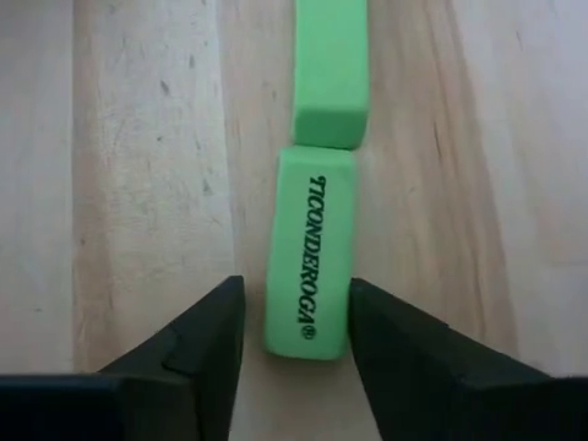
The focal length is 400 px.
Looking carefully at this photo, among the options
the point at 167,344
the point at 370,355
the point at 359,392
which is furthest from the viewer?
the point at 359,392

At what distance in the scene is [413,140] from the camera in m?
0.124

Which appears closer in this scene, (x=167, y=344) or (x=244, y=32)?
(x=167, y=344)

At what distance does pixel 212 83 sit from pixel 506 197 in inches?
3.76

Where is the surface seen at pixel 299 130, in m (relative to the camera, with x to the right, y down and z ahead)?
(0.001, -0.026, 0.116)

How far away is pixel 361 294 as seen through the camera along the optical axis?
9.5 cm

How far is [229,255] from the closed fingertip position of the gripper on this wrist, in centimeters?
2.1

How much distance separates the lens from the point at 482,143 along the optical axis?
127mm

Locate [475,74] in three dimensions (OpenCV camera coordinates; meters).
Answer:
(0.057, -0.046, 0.131)

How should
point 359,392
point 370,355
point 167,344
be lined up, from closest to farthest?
point 167,344, point 370,355, point 359,392

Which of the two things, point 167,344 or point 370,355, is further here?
point 370,355

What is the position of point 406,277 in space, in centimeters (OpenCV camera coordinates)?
(3.2, 1.6, 11.7)

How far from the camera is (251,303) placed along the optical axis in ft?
0.362

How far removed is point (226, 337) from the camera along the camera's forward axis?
77 millimetres

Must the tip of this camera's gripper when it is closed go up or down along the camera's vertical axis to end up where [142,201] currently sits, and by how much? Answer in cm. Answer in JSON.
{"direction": "up", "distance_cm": 2.6}

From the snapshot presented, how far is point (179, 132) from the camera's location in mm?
116

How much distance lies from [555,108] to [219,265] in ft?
0.379

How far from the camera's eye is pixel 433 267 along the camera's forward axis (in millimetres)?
118

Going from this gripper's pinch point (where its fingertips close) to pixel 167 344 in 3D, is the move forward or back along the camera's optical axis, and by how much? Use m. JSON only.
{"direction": "back", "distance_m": 0.044}

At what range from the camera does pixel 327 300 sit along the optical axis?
0.103 m

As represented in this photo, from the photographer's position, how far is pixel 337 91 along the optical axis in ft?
0.368

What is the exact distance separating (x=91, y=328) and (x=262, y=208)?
0.191 feet

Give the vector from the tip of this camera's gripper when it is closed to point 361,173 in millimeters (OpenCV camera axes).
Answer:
(20, -34, 11)

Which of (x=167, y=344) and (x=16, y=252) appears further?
(x=16, y=252)

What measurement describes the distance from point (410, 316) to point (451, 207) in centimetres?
5.2

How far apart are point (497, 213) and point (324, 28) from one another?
7.5 centimetres

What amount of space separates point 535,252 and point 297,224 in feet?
0.239
